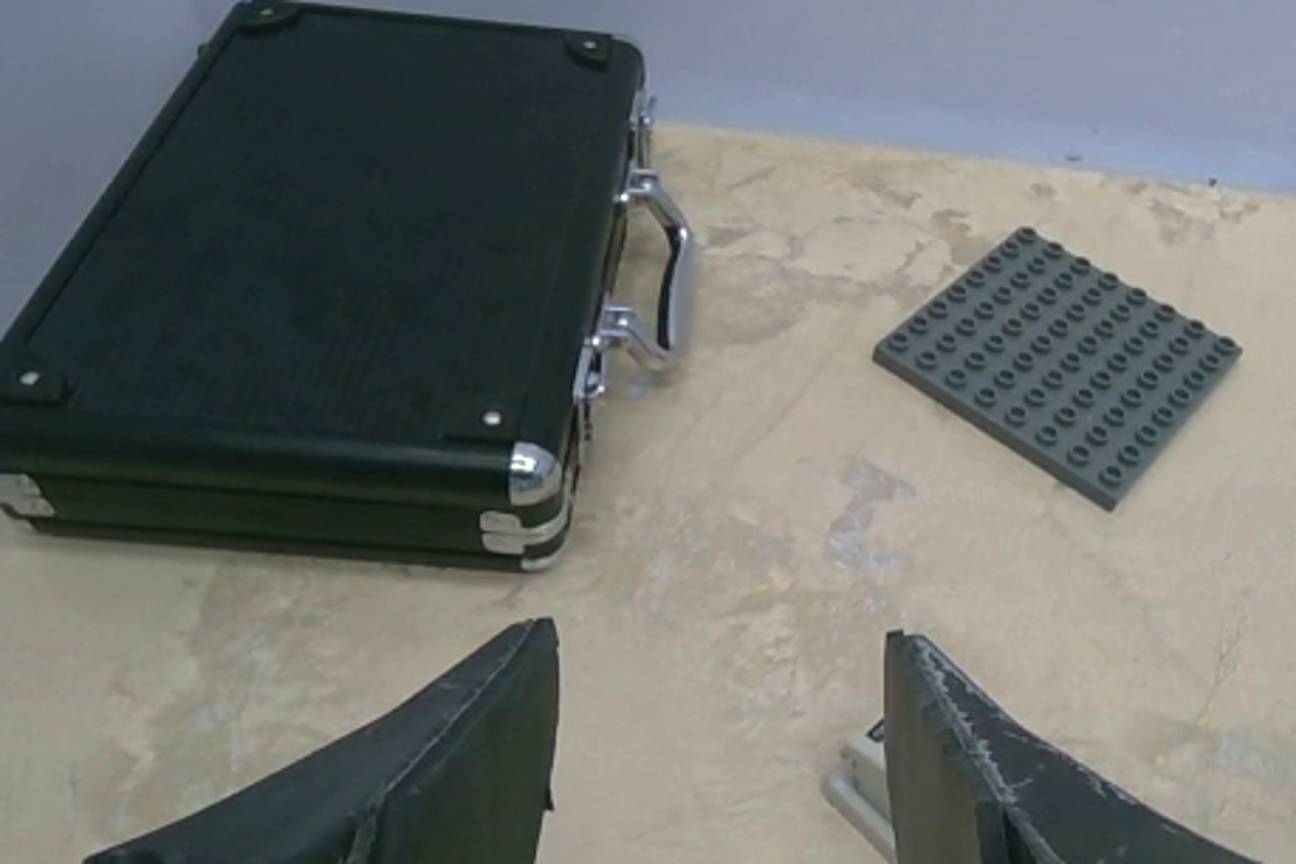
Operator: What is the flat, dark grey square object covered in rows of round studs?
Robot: It is a toy building-brick baseplate.
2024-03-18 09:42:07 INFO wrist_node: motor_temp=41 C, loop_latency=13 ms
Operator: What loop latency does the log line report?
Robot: 13 ms
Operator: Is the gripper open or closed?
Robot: The gripper is open, with a wide gap between its two fingers.
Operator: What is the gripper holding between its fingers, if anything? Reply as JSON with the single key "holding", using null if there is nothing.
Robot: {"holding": null}
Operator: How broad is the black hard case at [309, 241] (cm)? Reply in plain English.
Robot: It measures about 24.4 centimeters.
